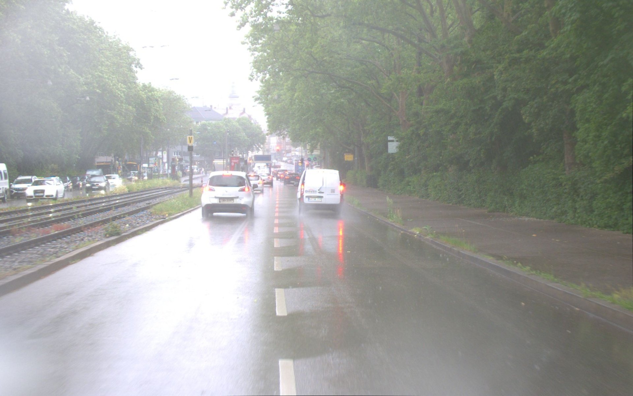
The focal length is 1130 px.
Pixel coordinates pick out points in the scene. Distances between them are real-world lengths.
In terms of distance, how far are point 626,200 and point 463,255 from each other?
523cm

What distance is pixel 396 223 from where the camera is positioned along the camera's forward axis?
121ft

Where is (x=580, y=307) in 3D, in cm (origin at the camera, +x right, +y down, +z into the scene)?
(320, 136, 1358)

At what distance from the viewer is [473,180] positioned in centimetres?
4843

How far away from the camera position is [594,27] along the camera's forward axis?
24.0m

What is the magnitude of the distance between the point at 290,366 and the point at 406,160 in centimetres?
5793

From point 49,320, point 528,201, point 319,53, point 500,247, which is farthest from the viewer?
point 319,53

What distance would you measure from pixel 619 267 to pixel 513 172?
25.4m

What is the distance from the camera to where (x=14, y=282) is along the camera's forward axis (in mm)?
14799

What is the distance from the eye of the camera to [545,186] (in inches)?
1369

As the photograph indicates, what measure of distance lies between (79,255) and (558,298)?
892cm

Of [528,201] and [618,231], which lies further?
[528,201]

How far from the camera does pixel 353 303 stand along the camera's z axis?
45.7 feet

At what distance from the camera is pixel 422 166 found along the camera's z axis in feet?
215

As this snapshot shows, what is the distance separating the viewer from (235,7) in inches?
2092

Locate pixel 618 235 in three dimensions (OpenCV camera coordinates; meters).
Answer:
(6.94, 0.93, 25.79)

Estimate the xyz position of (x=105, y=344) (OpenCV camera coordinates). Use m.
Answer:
(-1.87, 1.33, 10.11)

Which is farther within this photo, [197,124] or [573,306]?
[197,124]

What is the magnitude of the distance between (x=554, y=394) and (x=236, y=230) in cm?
3097

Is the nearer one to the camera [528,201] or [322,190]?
[528,201]

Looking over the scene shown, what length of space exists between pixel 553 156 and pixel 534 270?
17592 millimetres

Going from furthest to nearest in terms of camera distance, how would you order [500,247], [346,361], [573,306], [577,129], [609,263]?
[577,129]
[500,247]
[609,263]
[573,306]
[346,361]

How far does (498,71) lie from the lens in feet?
114
